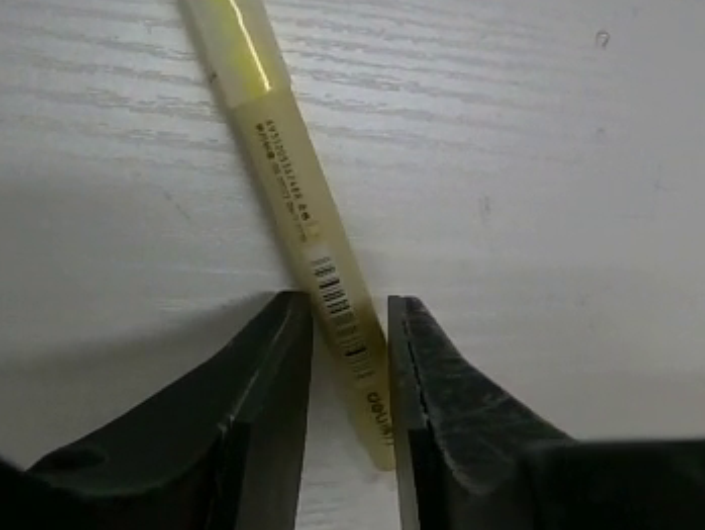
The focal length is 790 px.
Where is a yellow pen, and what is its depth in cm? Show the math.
Location: (235, 39)
Edges: (261, 184), (317, 163)
Span in the image = √((317 − 261)² + (184 − 163)²) = 60 px
True span ≈ 1.1 cm
Distance = focal length × true span / span in the image = 790 × 1.1 / 60 = 14.5 cm
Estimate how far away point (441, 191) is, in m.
0.16
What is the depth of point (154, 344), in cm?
14.1
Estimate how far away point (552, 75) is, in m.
0.17
